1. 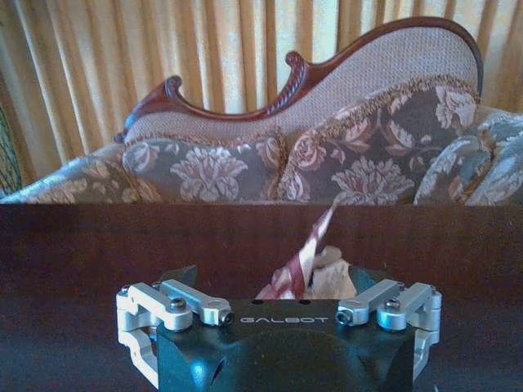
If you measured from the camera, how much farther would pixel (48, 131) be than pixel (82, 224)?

1.79 m

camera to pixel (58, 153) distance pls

2.22 m

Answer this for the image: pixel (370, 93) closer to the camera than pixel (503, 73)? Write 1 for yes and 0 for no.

1

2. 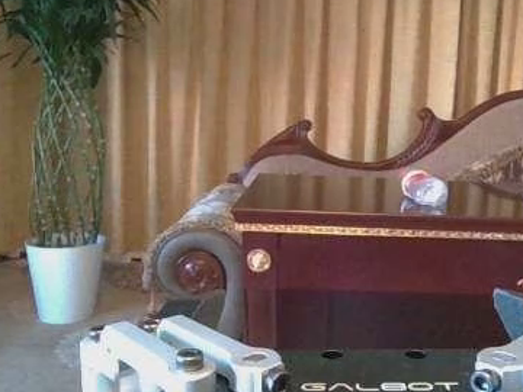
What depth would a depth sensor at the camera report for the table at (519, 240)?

1.03 m

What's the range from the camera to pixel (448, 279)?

1.07 m

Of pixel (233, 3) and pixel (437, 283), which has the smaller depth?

pixel (437, 283)

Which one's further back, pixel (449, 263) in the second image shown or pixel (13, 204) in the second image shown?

pixel (13, 204) in the second image shown

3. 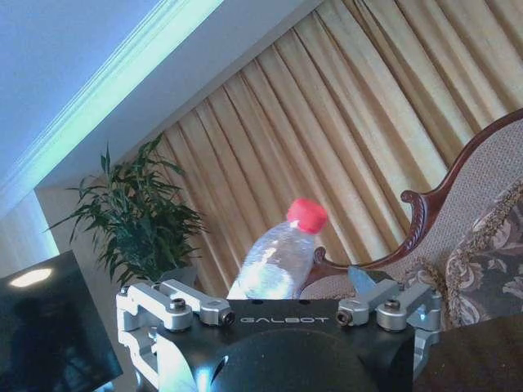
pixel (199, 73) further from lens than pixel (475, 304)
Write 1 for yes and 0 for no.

1

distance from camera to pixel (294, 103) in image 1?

1.47 m

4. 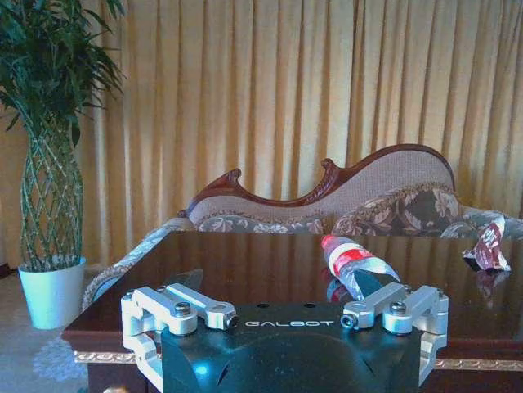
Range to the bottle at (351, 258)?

0.50 m

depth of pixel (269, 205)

1.94 m

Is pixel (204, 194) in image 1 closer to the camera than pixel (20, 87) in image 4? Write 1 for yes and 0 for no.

1

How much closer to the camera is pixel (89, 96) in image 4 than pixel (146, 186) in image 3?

0.35 m

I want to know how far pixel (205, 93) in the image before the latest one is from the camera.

2.61 m

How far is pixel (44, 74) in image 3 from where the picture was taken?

1.79 m

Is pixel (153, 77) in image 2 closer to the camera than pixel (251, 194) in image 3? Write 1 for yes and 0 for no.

0

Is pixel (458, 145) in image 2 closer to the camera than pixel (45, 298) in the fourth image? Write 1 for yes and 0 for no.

0

